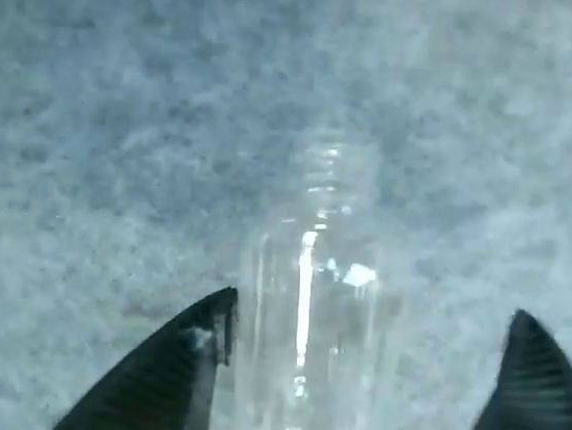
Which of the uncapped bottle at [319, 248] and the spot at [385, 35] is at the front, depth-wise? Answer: spot at [385, 35]
